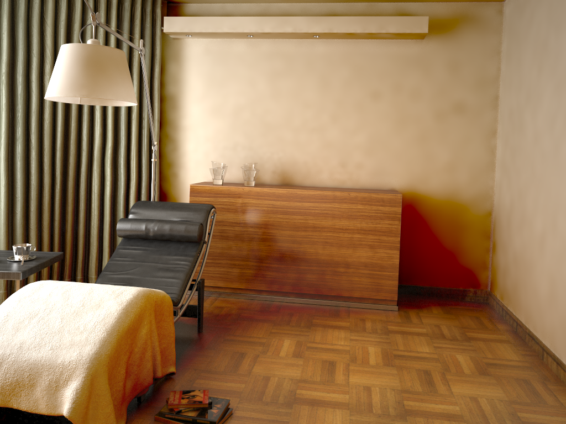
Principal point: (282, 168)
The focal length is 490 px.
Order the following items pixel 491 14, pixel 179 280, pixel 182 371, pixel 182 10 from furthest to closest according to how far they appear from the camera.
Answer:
pixel 182 10
pixel 491 14
pixel 179 280
pixel 182 371

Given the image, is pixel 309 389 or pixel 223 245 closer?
pixel 309 389

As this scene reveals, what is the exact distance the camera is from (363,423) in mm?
2160

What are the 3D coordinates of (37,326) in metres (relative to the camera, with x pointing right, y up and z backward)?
(-1.02, -0.66, -2.03)

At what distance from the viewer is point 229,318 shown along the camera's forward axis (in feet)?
11.3

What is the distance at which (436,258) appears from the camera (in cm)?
411

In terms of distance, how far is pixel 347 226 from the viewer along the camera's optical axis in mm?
3764

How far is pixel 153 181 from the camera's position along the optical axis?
3687 millimetres

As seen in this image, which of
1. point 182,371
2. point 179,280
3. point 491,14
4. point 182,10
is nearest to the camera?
point 182,371

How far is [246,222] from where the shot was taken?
3873 mm

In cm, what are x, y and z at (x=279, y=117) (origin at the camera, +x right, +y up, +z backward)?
(-3, 44, -426)

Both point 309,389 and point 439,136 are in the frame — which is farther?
point 439,136

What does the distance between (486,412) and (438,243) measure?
1.91m

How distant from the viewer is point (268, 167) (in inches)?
169

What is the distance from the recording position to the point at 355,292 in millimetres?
3772

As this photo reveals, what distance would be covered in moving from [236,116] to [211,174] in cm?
61

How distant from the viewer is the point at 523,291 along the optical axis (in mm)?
3297

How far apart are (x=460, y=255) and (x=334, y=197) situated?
48.7 inches

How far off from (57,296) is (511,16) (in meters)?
3.66

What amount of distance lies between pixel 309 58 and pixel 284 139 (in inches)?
28.9

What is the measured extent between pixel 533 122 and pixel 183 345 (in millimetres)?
2663

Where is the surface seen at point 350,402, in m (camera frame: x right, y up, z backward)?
(0.32, -1.12, -2.33)

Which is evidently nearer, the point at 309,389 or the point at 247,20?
the point at 309,389
